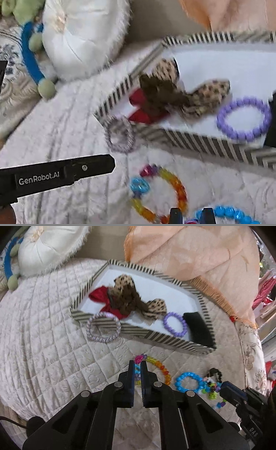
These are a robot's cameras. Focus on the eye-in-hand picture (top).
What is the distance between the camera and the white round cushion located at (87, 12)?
54.7 centimetres

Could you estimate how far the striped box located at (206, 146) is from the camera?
23.0 centimetres

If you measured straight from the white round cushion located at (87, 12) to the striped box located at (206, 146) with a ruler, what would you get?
48.0 centimetres

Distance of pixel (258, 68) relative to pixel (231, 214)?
23.1 centimetres

